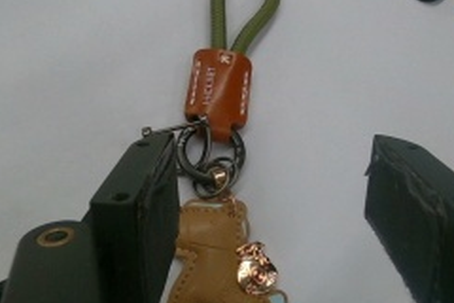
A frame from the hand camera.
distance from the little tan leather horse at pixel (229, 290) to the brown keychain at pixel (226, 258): 1 centimeter
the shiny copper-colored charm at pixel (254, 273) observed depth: 15 centimeters
